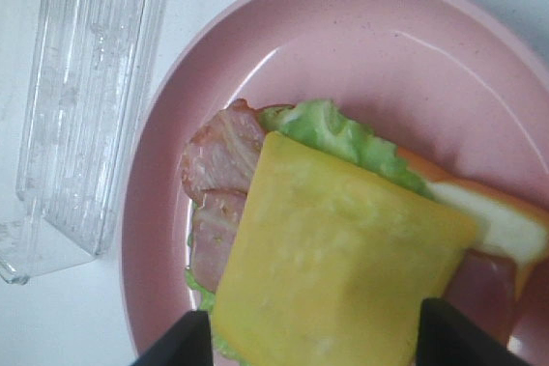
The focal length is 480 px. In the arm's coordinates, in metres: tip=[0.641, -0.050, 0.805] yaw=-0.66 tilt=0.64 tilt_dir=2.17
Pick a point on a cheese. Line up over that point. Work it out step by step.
Cheese: pixel (340, 251)
Spot straight below the gripper: (376, 294)
Offset right in the picture ~ -0.015 m
Offset up in the picture ~ 0.011 m
Picture right, in the arm's axes = (cos(yaw), sin(yaw)) = (cos(-0.66), sin(-0.66)) = (0.790, -0.613)
Picture up, in the arm's axes = (-sin(yaw), cos(yaw)) = (0.613, 0.790)
Move = offset right * picture right + offset up * picture up = -0.015 * (0.790, -0.613) + 0.011 * (0.613, 0.790) = (-0.005, 0.018) m
Goal = tip + move = (0.641, -0.050) + (-0.005, 0.018) = (0.636, -0.032) m
Length of the move = sqrt((-0.005)**2 + 0.018**2) = 0.019 m
Lined up before the move (within 0.02 m)? 0.019 < 0.02, so yes
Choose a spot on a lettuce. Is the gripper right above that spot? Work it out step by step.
Lettuce: pixel (315, 123)
Spot straight below the gripper: (376, 294)
Offset right in the picture ~ -0.031 m
Offset up in the picture ~ 0.053 m
Picture right, in the arm's axes = (cos(yaw), sin(yaw)) = (cos(-0.66), sin(-0.66)) = (0.790, -0.613)
Picture up, in the arm's axes = (-sin(yaw), cos(yaw)) = (0.613, 0.790)
Move = offset right * picture right + offset up * picture up = -0.031 * (0.790, -0.613) + 0.053 * (0.613, 0.790) = (0.008, 0.061) m
Goal = tip + move = (0.641, -0.050) + (0.008, 0.061) = (0.649, 0.011) m
Length of the move = sqrt(0.008**2 + 0.061**2) = 0.062 m
Lined up (within 0.02 m)? 0.062 >= 0.02, so no
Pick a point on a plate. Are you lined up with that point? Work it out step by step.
Plate: pixel (431, 71)
Spot straight below the gripper: (376, 294)
Offset right in the picture ~ 0.002 m
Offset up in the picture ~ 0.070 m
Picture right, in the arm's axes = (cos(yaw), sin(yaw)) = (cos(-0.66), sin(-0.66)) = (0.790, -0.613)
Picture up, in the arm's axes = (-sin(yaw), cos(yaw)) = (0.613, 0.790)
Move = offset right * picture right + offset up * picture up = 0.002 * (0.790, -0.613) + 0.070 * (0.613, 0.790) = (0.044, 0.054) m
Goal = tip + move = (0.641, -0.050) + (0.044, 0.054) = (0.685, 0.004) m
Length of the move = sqrt(0.044**2 + 0.054**2) = 0.070 m
Lined up (within 0.02 m)? 0.070 >= 0.02, so no
